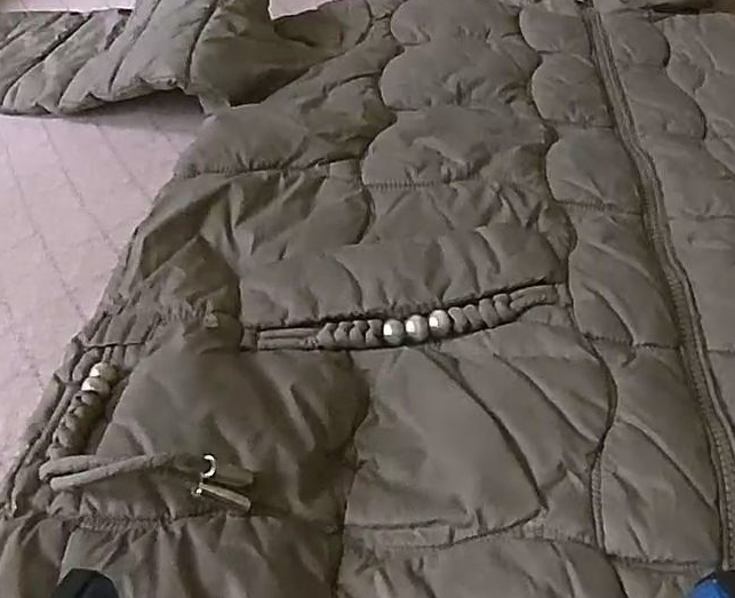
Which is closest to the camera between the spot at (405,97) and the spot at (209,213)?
The spot at (209,213).
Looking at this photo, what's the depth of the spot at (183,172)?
35.2 cm.
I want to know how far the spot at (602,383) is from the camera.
25.6 cm.
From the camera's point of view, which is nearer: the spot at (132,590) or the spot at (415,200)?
The spot at (132,590).
